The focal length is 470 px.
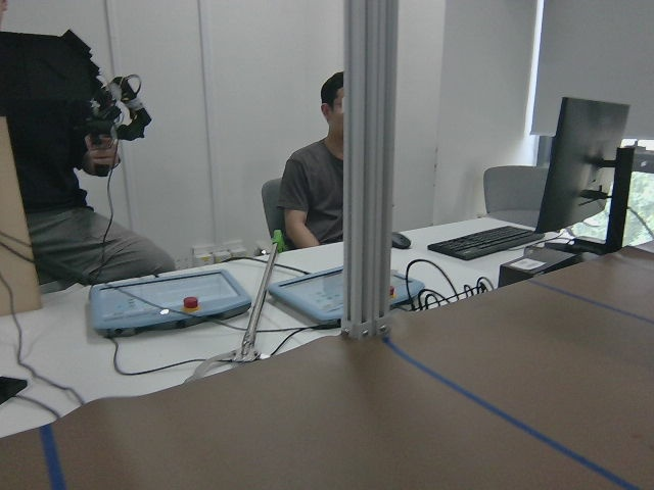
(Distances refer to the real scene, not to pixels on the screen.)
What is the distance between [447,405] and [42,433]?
36.6 cm

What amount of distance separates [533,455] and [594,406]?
0.321 ft

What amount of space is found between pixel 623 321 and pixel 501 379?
0.226m

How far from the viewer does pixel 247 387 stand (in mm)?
477

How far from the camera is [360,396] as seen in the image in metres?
0.460

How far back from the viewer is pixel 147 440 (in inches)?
16.07

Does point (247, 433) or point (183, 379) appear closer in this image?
point (247, 433)

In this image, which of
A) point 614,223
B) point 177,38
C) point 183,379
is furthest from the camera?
point 177,38

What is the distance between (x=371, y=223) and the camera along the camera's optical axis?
543mm

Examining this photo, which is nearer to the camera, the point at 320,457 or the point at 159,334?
the point at 320,457

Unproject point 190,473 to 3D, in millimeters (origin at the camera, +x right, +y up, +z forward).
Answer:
(-108, -180, 376)

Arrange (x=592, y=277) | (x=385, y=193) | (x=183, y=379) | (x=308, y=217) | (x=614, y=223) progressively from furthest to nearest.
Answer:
(x=308, y=217) → (x=614, y=223) → (x=592, y=277) → (x=183, y=379) → (x=385, y=193)

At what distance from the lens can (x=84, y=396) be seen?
1.959 feet

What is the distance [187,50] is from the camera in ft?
5.957

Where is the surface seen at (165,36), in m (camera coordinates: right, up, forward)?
(-0.605, 0.788, 1.768)

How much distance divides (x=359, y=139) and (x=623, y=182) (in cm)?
75.7

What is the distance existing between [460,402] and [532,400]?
0.069 m

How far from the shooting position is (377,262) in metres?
0.547

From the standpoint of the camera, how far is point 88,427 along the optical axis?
428 millimetres

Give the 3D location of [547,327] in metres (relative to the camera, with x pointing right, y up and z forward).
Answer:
(0.268, -0.098, 0.577)

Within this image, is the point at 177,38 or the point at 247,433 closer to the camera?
the point at 247,433

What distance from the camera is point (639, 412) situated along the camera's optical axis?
428 mm

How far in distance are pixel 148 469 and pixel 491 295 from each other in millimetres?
483
